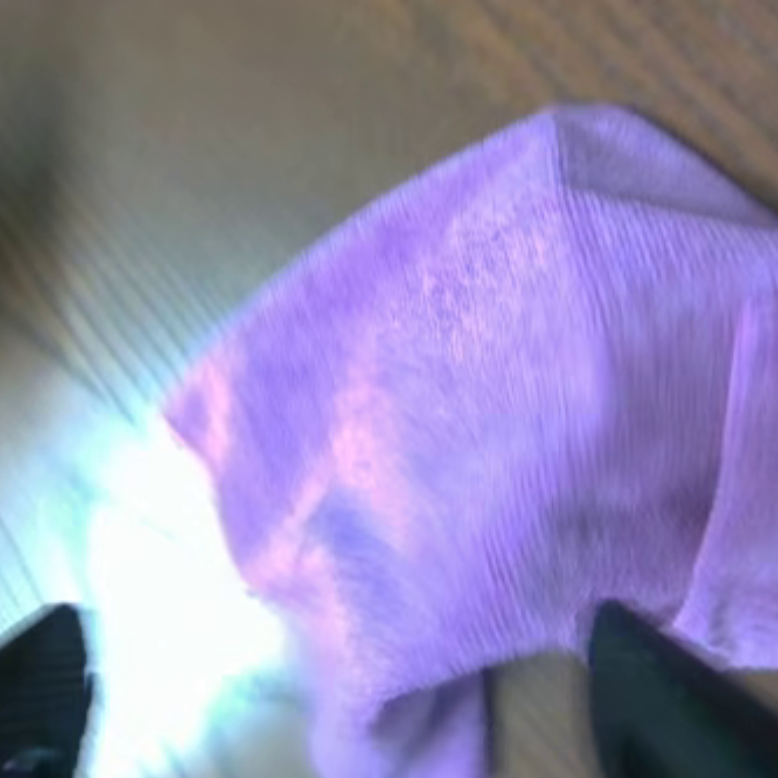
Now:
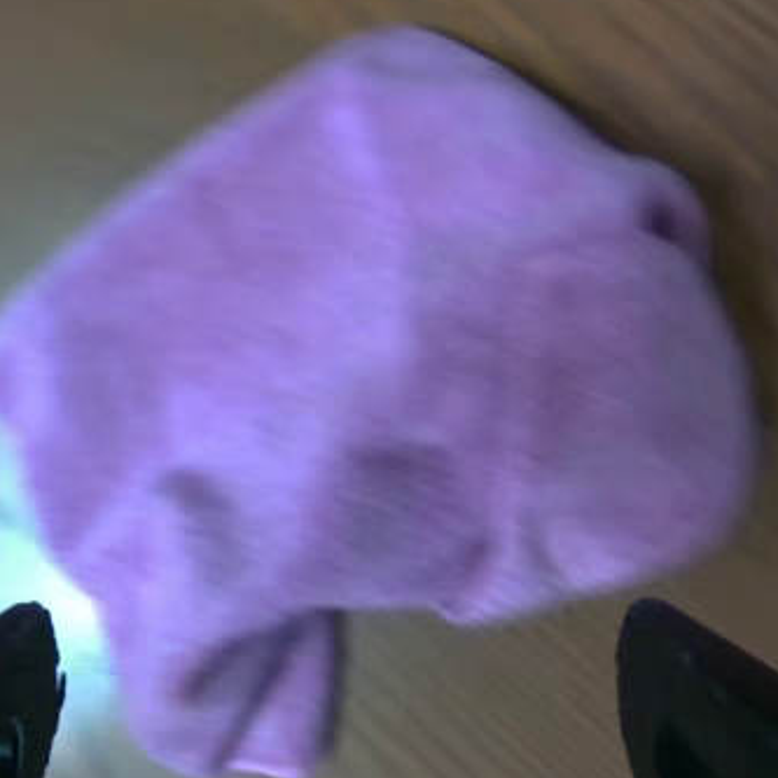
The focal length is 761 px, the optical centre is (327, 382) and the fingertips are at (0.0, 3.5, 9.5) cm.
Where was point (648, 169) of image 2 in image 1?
out of view
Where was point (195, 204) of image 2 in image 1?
[386, 252]
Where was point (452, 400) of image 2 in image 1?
[645, 463]
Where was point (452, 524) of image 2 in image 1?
[640, 592]
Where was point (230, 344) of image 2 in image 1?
[413, 390]
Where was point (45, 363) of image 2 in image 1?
[235, 400]
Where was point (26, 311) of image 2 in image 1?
[221, 349]
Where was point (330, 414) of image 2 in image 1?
[516, 468]
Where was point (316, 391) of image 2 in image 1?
[503, 444]
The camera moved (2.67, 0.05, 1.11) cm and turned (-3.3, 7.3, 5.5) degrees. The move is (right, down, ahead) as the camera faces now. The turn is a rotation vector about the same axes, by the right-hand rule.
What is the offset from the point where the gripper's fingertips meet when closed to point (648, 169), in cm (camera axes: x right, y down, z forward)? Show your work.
Same point in image 1: out of view, so can't triangulate
Depth by eye ≈ 21.7 cm
Right of the camera = (x − centre x) × depth ÷ focal length = (648 − 327) × 21.7 ÷ 761 = 9.2 cm
Down from the camera = (y − centre y) × depth ÷ focal length = (169 − 382) × 21.7 ÷ 761 = -6.1 cm
From the fingertips = (right, down, depth) − fingertips = (9.2, -6.1, 21.7) − (0.0, 3.5, 9.5) = (9.2, -9.6, 12.2) cm
Would the fingertips close on that exact spot? no
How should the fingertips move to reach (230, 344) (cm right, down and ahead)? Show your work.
Same point in image 1: (413, 390)
Lens distortion: small
Corrected for the turn = (413, 390) rotated by (3.3, -7.3, -5.5) degrees = (314, 343)
Shift in x = 314 − 230 = 84 px
Pixels from centre = 314 − 327 = -13 px
Depth = (focal length × move right − pixels from centre × move ahead) ÷ shift = (761 × 2.67 − (-13) × 1.11) ÷ 84 = (2031.87 − (-14.43)) ÷ 84 = 2046.3 ÷ 84 = 24.4 cm
Right of the camera = (x − centre x) × depth ÷ focal length = (230 − 327) × 24.4 ÷ 761 = -3.1 cm
Down from the camera = (y − centre y) × depth ÷ focal length = (344 − 382) × 24.4 ÷ 761 = -1.2 cm
From the fingertips = (right, down, depth) − fingertips = (-3.1, -1.2, 24.4) − (0.0, 3.5, 9.5) = (-3.1, -4.7, 14.9) cm
Would the fingertips close on that exact spot? no
